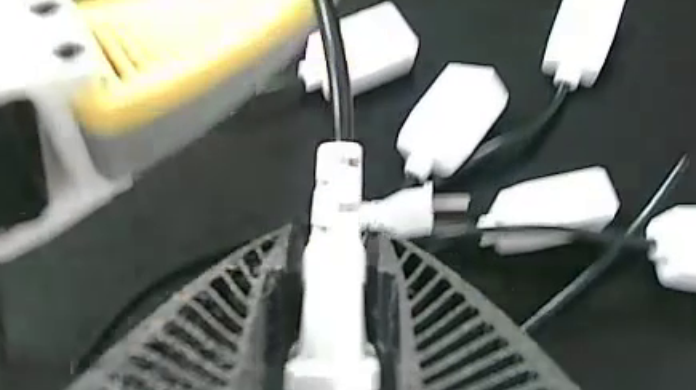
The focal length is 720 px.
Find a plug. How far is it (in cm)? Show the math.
Location: (581, 37)
Edge pixels: (554, 24), (612, 43)
Apparent size = sqrt((612 - 554)^2 + (43 - 24)^2) = 61 px
Physical size: about 2.9 cm
Distance from the camera = focal length * physical size / apparent size = 720 * 2.9 / 61 = 34.2 cm
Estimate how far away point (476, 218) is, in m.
0.316
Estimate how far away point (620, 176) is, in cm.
32.9
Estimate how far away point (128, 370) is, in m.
0.091
